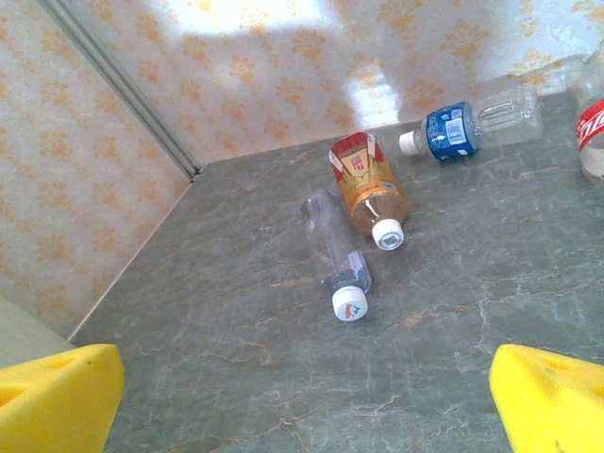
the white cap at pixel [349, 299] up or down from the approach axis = Down
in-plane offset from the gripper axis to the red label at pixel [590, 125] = 263 millimeters to the right and 6 millimeters up
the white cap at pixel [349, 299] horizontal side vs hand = Right
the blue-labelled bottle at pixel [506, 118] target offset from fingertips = 219 millimeters to the right, 1 millimeter up and 341 millimeters forward
